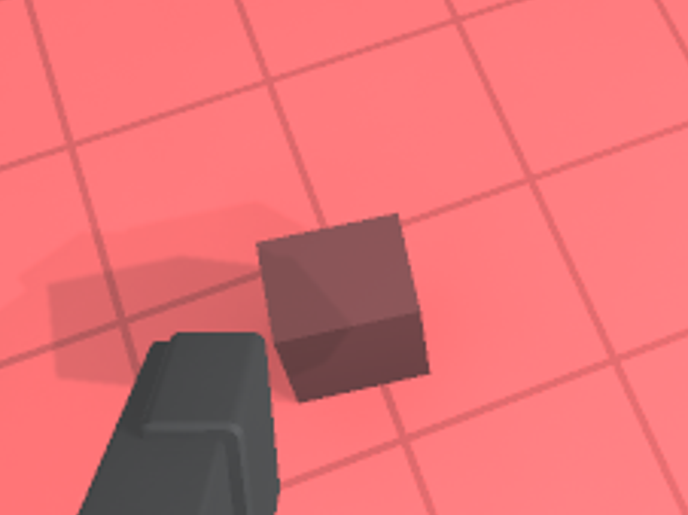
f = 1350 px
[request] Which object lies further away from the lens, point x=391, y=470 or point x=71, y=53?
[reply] point x=71, y=53
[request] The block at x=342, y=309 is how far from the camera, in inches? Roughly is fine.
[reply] 9
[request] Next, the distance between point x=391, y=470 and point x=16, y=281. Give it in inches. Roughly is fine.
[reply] 3
